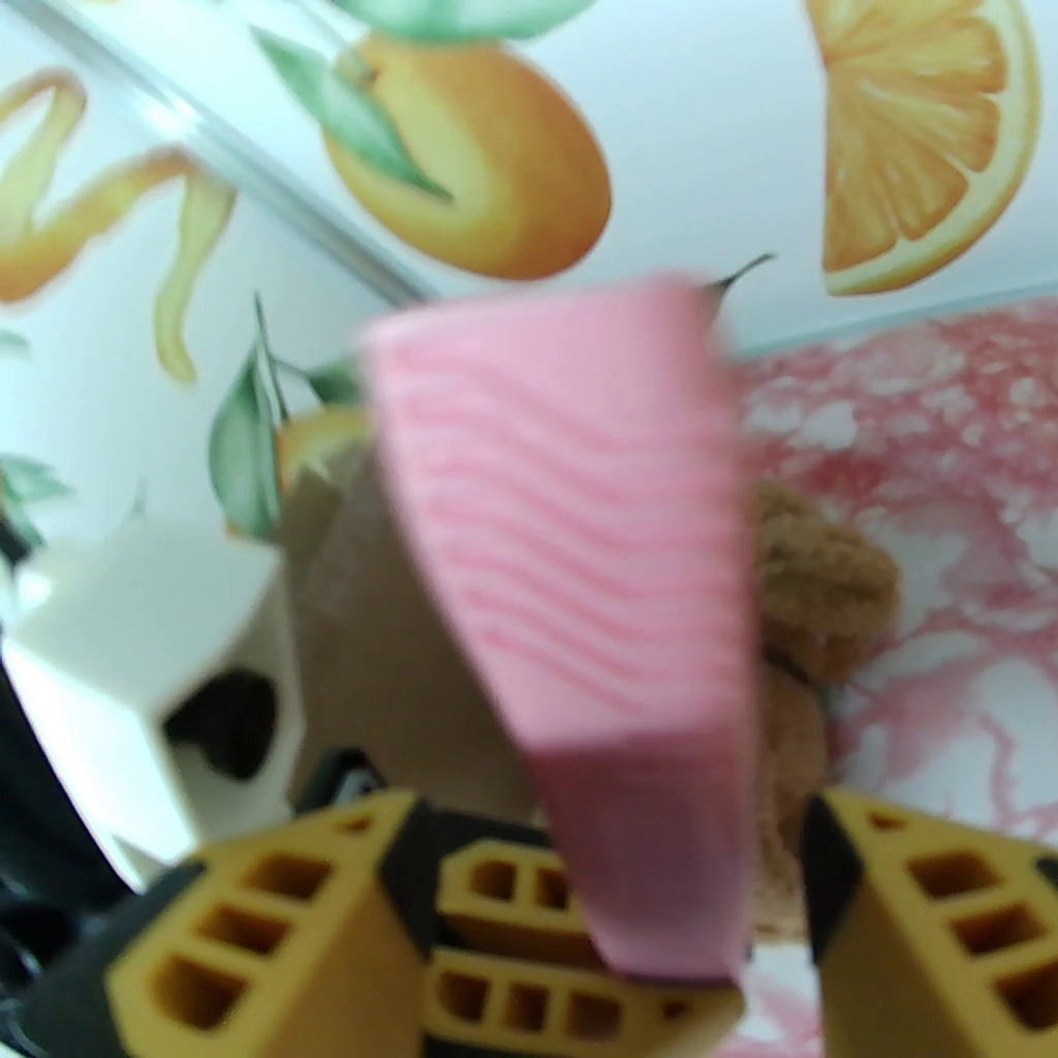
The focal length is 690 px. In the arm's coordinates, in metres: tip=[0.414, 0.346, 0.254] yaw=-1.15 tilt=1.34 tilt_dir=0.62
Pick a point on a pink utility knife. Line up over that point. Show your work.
Pink utility knife: at (558, 446)
Going straight down, the gripper lands at: (635, 837)
Gap right in the image ≈ 0.032 m, after correcting for the viewing angle (in raw pixels, the point is left of the landing spot)
Gap up in the image ≈ 0.017 m
Image right, in the arm's axes = (cos(yaw), sin(yaw)) = (cos(-1.15), sin(-1.15)) = (0.408, -0.913)
Image up, in the arm's axes = (-sin(yaw), cos(yaw)) = (0.913, 0.408)
Move = gap right * image right + gap up * image up = 0.032 * (0.408, -0.913) + 0.017 * (0.913, 0.408) = (0.029, -0.022) m
Goal = tip + move = (0.414, 0.346) + (0.029, -0.022) = (0.443, 0.324) m
Distance to move = sqrt(0.029^2 + (-0.022)^2) = 0.036 m
Already lined up (within 0.02 m)? 0.036 >= 0.02, so no
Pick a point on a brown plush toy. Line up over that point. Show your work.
Brown plush toy: at (829, 589)
Going straight down, the gripper lands at: (635, 837)
Gap right in the image ≈ -0.011 m, after correcting for the viewing angle (in raw pixels, the point is right of the landing spot)
Gap up in the image ≈ 0.130 m
Image right, in the arm's axes = (cos(yaw), sin(yaw)) = (cos(-1.15), sin(-1.15)) = (0.408, -0.913)
Image up, in the arm's axes = (-sin(yaw), cos(yaw)) = (0.913, 0.408)
Move = gap right * image right + gap up * image up = -0.011 * (0.408, -0.913) + 0.130 * (0.913, 0.408) = (0.114, 0.063) m
Goal = tip + move = (0.414, 0.346) + (0.114, 0.063) = (0.528, 0.409) m
Distance to move = sqrt(0.114^2 + 0.063^2) = 0.130 m
Already lined up (within 0.02 m)? 0.130 >= 0.02, so no
